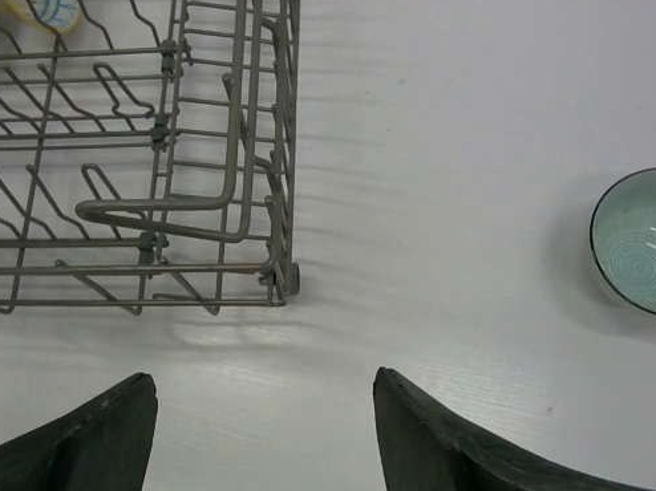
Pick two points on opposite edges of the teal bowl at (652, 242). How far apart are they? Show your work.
Real size ~ 10.5 cm
Edge pixels: (647, 169), (647, 312)
Apparent size = 312 - 169 = 143 px
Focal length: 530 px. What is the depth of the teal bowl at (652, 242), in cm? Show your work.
Depth = focal length * real size / apparent size = 530 * 10.5 / 143 = 38.9 cm
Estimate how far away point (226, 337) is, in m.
0.442
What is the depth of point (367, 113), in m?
0.472
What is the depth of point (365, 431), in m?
0.414
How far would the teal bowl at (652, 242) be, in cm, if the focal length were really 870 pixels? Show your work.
Depth = focal length * real size / apparent size = 870 * 10.5 / 143 = 63.9 cm
